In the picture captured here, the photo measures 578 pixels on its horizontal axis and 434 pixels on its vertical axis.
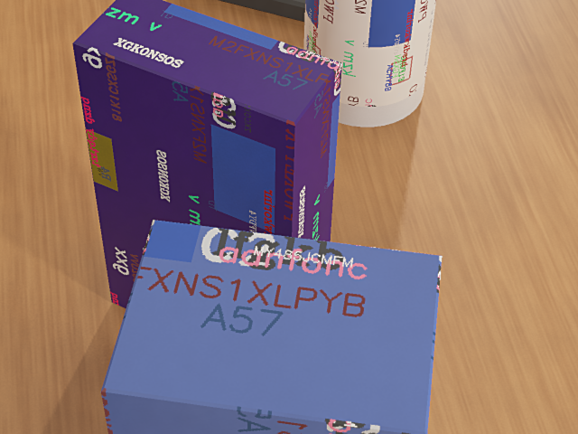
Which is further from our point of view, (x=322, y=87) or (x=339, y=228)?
(x=339, y=228)

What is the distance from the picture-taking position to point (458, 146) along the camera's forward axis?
64.0 cm

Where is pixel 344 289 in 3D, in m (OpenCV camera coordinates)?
(0.017, 0.022, 0.353)

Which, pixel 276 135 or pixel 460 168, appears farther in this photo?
pixel 460 168

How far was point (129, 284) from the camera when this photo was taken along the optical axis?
54.5cm

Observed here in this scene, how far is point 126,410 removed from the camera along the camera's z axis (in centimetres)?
33.4

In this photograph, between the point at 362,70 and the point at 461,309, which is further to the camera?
the point at 362,70

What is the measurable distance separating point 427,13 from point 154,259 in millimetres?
297

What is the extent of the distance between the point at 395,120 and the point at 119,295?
0.189 metres

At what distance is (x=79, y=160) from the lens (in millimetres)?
628

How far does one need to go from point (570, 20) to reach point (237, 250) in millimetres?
417

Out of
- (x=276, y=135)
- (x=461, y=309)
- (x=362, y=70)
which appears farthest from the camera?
(x=362, y=70)

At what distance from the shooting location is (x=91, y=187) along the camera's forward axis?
2.017 ft

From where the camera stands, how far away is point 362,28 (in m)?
0.598

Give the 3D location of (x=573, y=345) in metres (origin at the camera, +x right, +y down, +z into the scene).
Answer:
(0.133, 0.060, 0.553)

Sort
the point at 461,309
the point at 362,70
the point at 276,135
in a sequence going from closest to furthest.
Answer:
1. the point at 276,135
2. the point at 461,309
3. the point at 362,70

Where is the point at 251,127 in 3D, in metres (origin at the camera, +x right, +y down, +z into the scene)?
(-0.014, -0.032, 0.430)

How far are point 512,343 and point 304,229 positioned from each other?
0.447ft

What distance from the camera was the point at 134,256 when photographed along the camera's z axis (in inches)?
20.74

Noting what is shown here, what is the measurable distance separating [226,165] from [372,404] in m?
0.152

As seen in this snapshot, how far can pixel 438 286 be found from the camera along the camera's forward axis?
35.5cm

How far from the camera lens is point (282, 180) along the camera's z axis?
0.442 metres

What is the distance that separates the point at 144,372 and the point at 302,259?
6.1 centimetres
